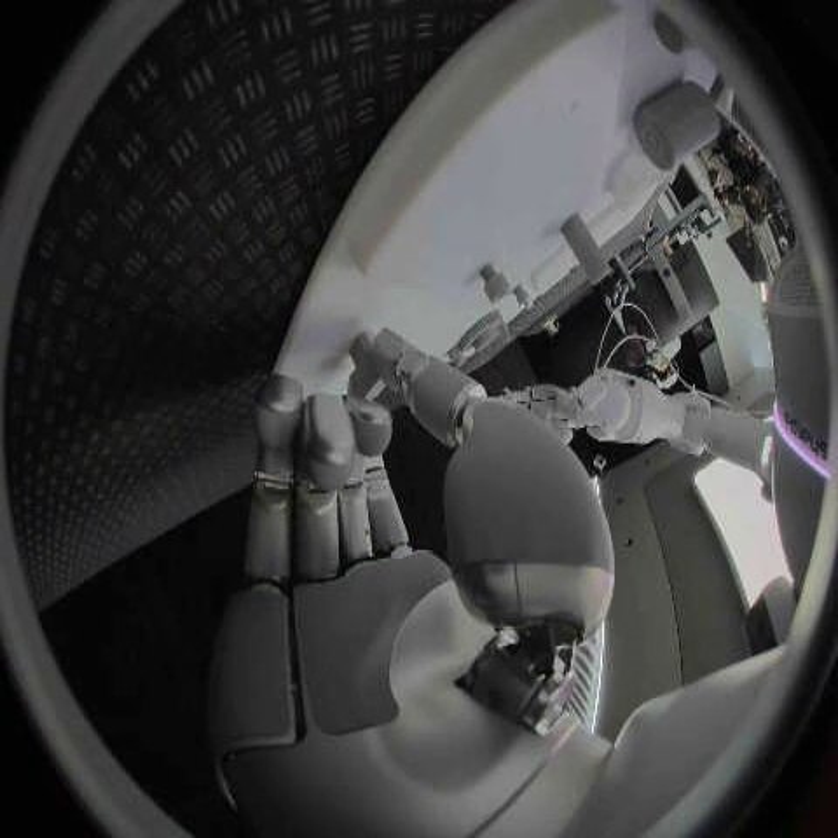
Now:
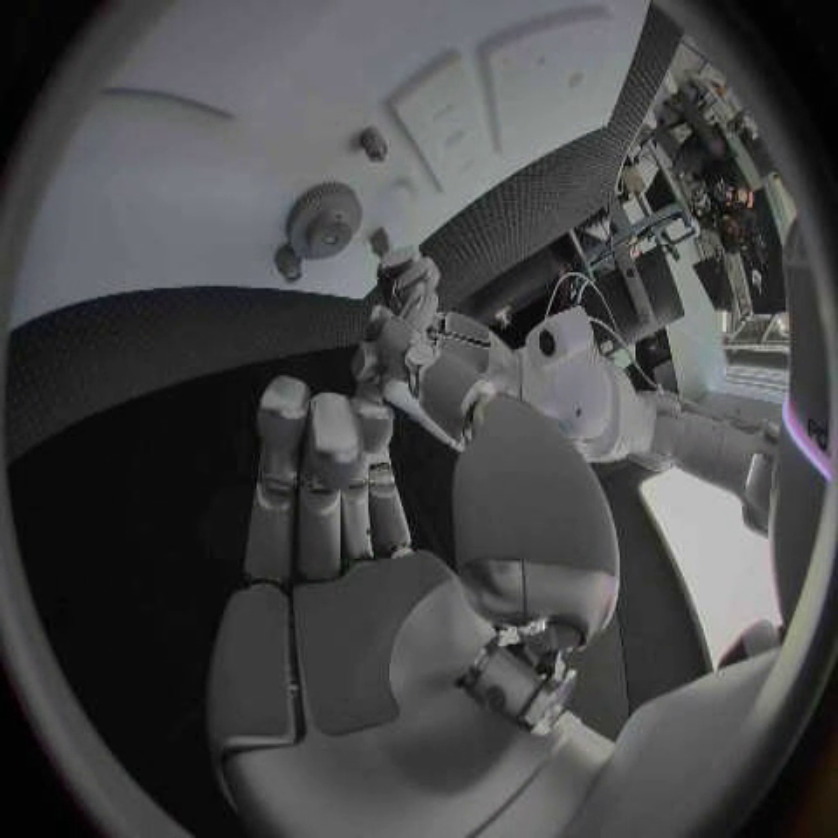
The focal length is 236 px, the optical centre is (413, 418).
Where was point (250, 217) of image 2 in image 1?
[450, 337]
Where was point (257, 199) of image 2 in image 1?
[458, 329]
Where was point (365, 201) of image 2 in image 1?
[500, 311]
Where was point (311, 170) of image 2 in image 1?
[486, 309]
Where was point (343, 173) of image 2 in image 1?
[497, 305]
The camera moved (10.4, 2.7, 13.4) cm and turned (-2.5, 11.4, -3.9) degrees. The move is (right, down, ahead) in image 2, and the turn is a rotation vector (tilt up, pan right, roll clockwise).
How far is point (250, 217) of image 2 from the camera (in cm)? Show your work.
Same point in image 1: (450, 337)
Lens distortion: too large to triangulate
Depth ~ 11.3 cm
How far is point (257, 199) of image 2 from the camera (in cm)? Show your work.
Same point in image 1: (458, 329)
Lens distortion: too large to triangulate
Depth ~ 10.5 cm
